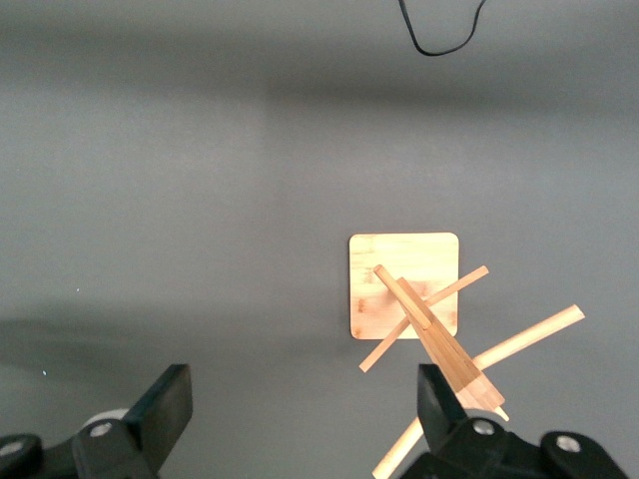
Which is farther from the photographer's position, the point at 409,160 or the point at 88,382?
the point at 88,382

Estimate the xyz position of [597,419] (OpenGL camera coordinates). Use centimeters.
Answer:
(42.8, -27.8, -59.5)

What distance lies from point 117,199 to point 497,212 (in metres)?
0.578

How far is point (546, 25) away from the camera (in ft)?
1.795

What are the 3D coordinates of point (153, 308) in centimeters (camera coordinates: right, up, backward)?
(-26.7, -10.7, -60.6)

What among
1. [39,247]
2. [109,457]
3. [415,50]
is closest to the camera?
[109,457]

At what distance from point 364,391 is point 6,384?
22.98 inches

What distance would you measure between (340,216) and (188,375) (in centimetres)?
44.2

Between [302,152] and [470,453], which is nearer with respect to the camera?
[470,453]

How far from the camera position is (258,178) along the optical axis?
0.581 metres

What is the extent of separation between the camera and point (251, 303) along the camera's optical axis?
59.9cm

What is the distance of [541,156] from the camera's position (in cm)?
56.3

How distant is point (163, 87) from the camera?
0.575m

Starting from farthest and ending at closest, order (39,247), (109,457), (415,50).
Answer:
(39,247) > (415,50) > (109,457)

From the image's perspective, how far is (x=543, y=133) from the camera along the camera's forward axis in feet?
1.837

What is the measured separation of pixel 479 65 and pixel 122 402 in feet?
2.494

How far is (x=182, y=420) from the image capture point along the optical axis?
0.472ft

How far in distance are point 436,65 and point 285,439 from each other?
0.620 meters

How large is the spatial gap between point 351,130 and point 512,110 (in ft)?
0.773

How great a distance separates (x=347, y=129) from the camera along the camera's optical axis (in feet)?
1.871

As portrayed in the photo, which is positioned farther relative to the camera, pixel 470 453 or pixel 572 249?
pixel 572 249

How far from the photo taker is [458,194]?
572 mm

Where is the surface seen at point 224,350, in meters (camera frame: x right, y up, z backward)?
(-0.155, -0.173, -0.607)
